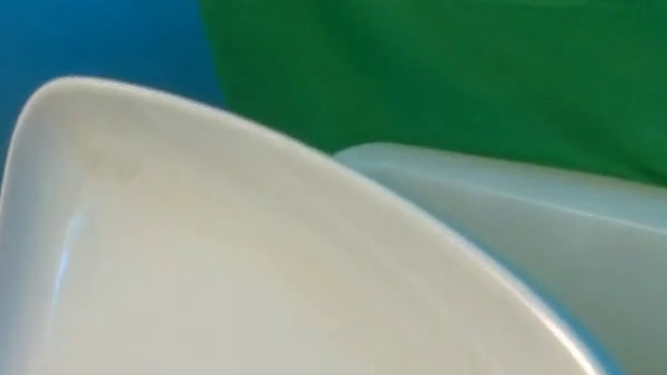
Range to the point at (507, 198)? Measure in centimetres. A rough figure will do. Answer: 41
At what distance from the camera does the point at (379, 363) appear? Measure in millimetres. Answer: 161
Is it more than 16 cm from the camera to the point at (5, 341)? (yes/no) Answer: Yes.
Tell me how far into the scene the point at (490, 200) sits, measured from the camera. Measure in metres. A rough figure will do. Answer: 0.42
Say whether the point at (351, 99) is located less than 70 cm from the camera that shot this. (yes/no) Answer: Yes.
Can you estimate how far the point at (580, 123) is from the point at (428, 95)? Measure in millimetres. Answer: 75
